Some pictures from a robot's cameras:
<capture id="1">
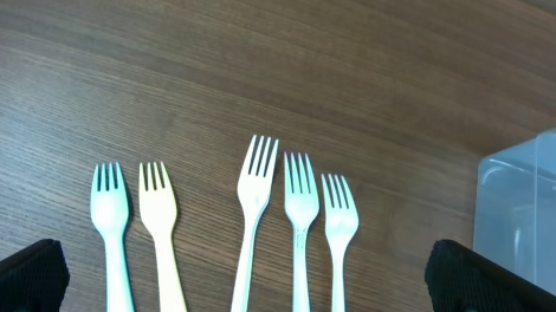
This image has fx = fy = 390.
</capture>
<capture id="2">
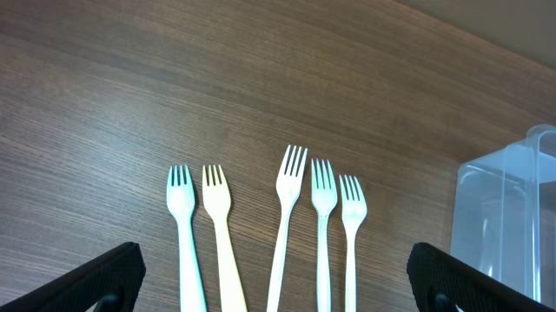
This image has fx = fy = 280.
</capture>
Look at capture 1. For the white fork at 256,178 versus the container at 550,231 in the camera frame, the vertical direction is up.
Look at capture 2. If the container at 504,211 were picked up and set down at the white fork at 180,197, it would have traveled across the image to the left.
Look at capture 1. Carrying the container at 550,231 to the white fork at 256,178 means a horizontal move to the left in the frame.
